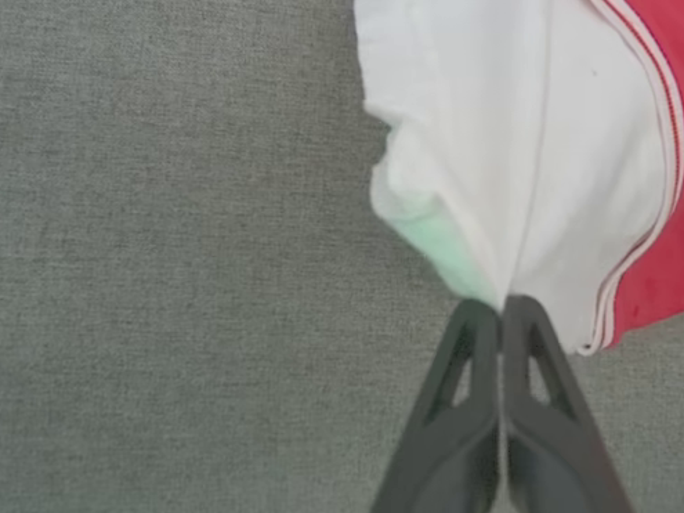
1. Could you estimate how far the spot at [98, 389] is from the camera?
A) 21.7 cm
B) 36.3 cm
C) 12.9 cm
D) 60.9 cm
A) 21.7 cm
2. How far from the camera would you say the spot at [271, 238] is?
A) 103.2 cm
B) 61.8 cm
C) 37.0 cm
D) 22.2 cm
D) 22.2 cm
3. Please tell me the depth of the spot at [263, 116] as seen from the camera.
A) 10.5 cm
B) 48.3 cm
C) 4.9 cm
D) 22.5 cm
D) 22.5 cm
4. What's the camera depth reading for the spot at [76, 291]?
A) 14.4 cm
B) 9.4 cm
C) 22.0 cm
C) 22.0 cm
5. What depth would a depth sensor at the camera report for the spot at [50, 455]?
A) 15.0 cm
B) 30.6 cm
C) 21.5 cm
C) 21.5 cm
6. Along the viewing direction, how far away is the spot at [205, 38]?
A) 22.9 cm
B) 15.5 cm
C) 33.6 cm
A) 22.9 cm
